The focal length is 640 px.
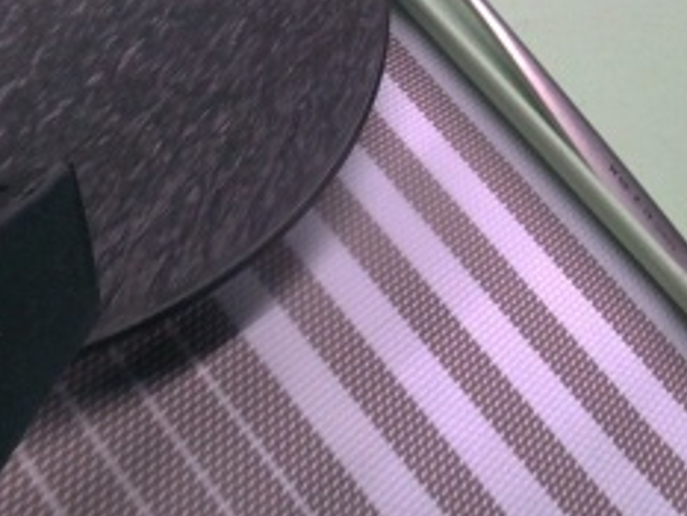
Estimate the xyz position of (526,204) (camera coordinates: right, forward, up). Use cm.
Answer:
(5.2, 18.0, 1.5)

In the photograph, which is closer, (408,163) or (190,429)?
(190,429)

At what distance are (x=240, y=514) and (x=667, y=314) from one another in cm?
12.5

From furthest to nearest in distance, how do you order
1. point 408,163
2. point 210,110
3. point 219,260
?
1. point 408,163
2. point 210,110
3. point 219,260

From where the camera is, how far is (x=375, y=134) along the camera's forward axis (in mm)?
180

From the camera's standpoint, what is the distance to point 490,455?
5.97 inches

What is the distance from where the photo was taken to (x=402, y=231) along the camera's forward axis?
0.170 m

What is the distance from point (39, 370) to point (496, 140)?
145 millimetres

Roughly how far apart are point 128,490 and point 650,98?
0.185 meters

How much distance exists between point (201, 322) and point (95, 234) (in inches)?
1.21

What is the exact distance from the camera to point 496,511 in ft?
0.482

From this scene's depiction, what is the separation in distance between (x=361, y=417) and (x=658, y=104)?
0.138m

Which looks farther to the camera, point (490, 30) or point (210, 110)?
point (490, 30)

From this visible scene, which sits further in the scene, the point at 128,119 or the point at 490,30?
the point at 490,30

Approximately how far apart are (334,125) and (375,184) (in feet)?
0.090

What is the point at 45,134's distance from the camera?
151 millimetres

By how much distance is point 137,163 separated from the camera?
5.86 inches

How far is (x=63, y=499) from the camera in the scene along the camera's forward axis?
133mm

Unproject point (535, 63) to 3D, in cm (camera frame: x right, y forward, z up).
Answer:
(5.8, 18.9, 5.9)

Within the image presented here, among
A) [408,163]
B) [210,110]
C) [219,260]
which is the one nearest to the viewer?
[219,260]

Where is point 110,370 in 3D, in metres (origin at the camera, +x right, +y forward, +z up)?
(-0.051, 0.144, -0.025)

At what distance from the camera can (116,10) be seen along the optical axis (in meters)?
0.167

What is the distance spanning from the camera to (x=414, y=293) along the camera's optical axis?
164 mm
